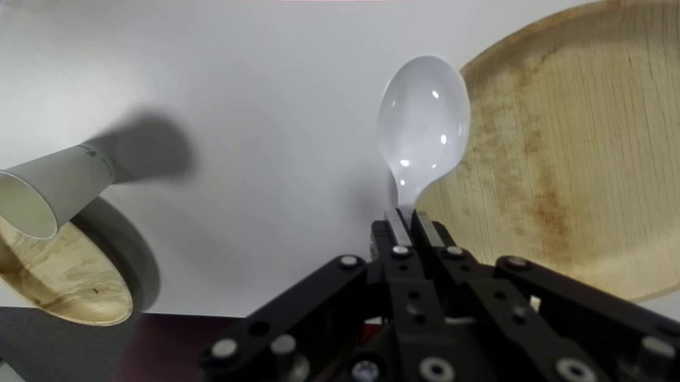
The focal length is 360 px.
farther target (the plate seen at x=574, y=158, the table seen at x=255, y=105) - the table
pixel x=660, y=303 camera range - 33 centimetres
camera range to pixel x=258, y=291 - 46 centimetres
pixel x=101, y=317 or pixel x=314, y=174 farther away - pixel x=101, y=317
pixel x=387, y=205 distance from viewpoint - 35 centimetres
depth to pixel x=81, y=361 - 241 centimetres
